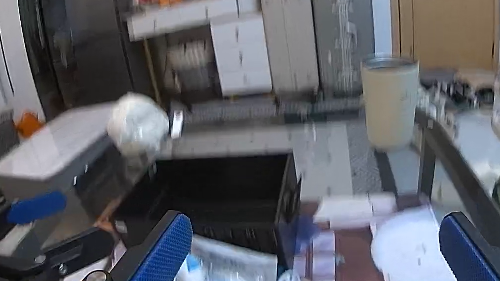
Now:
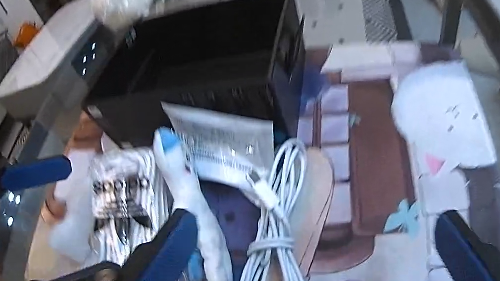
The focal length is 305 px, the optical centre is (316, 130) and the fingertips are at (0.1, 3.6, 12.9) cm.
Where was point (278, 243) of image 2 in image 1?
out of view
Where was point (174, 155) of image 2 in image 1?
[195, 273]
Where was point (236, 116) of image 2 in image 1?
[248, 249]
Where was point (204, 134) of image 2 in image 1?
[218, 263]
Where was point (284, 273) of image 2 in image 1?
out of view
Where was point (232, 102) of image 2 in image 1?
[245, 240]
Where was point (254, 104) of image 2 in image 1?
[262, 242]
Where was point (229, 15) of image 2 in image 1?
[239, 169]
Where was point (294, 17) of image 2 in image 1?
[293, 175]
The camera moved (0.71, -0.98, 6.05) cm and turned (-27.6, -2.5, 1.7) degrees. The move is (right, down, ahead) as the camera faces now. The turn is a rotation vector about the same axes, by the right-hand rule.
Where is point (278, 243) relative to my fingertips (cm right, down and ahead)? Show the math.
Same point in image 1: out of view, so can't triangulate
Depth ≈ 16.3 cm
Right of the camera ≈ -2.1 cm
Down from the camera ≈ 6.4 cm
From the fingertips = (right, down, depth) - fingertips = (-2.1, 6.4, 16.3) - (0.1, 3.6, 12.9) = (-2.2, 2.8, 3.4) cm
Would closing now pinch that exact spot? no
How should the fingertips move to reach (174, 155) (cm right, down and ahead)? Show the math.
Same point in image 1: (195, 273)
Lens distortion: too large to triangulate
Depth ≈ 17.1 cm
Right of the camera ≈ -8.6 cm
Down from the camera ≈ 1.5 cm
From the fingertips = (right, down, depth) - fingertips = (-8.6, 1.5, 17.1) - (0.1, 3.6, 12.9) = (-8.7, -2.1, 4.2) cm
Would closing now pinch that exact spot? no
